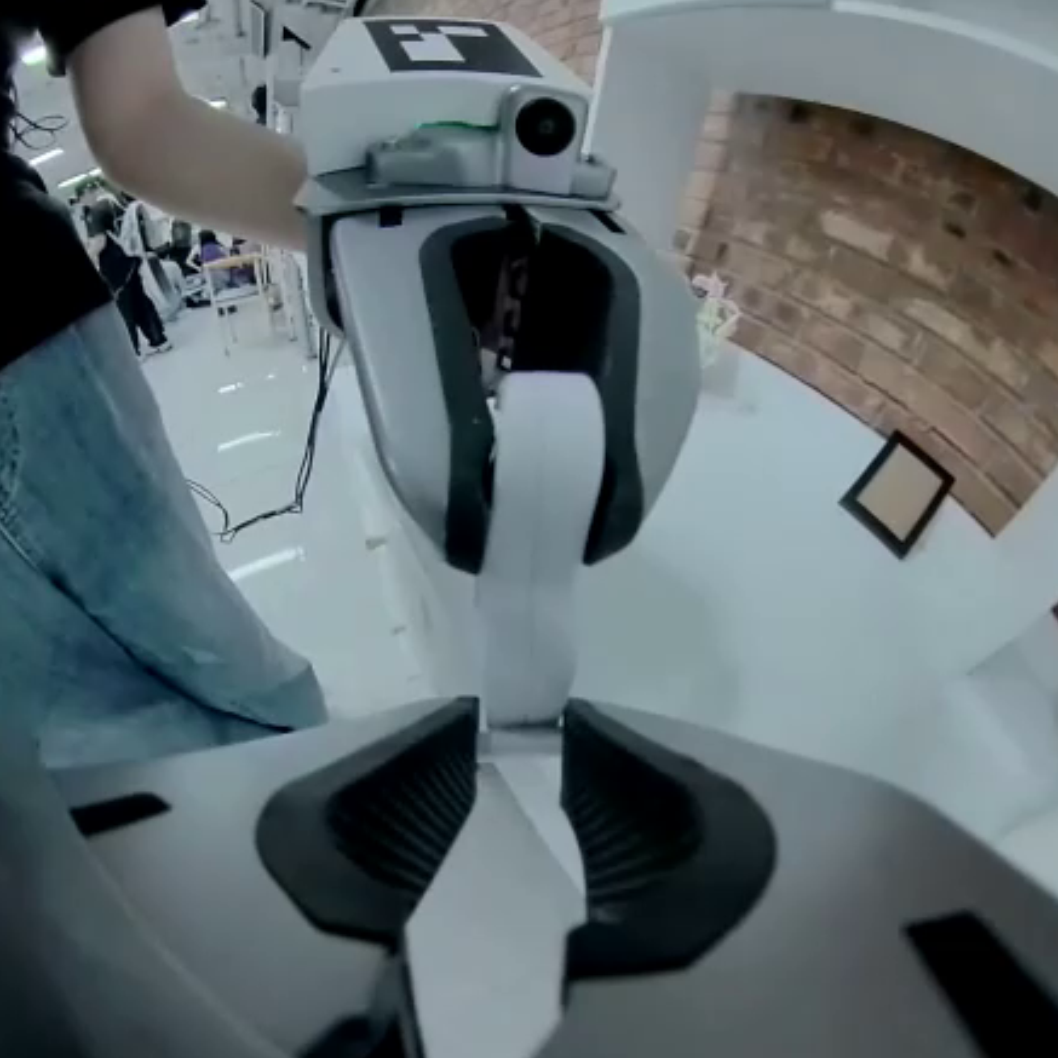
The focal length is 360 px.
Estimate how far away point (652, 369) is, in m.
0.09
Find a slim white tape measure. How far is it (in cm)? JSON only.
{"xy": [538, 470], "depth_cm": 7.4}
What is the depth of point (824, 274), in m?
0.41
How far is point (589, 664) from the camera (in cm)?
22.4
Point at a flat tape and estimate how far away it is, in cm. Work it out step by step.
Pixel: (516, 676)
Edges: (484, 544), (583, 557)
Apparent span = √((583 - 484)² + (557 - 544)²) = 100 px
Physical span ≈ 2.3 cm
Distance from the camera = focal length × physical span / apparent span = 360 × 2.3 / 100 = 8.3 cm
